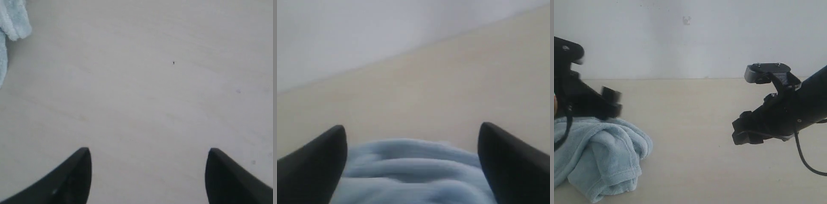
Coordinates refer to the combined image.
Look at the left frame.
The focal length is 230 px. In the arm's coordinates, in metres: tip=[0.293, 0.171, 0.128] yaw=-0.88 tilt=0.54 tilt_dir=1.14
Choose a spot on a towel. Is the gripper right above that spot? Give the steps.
Towel: pixel (12, 21)
Spot straight below the gripper: (179, 148)
Error right in the image ≈ -0.192 m
Error up in the image ≈ 0.144 m
Image right, in the arm's axes = (cos(yaw), sin(yaw)) = (cos(-0.88), sin(-0.88)) = (0.637, -0.771)
Image up, in the arm's axes = (-sin(yaw), cos(yaw)) = (0.771, 0.637)
Move = error right × image right + error up × image up = -0.192 × (0.637, -0.771) + 0.144 × (0.771, 0.637) = (-0.011, 0.240) m
Goal = tip + move = (0.293, 0.171) + (-0.011, 0.240) = (0.282, 0.411) m
Distance to move = √((-0.011)² + 0.240²) = 0.240 m
Lined up (within 0.02 m)? 0.240 ≥ 0.02, so no
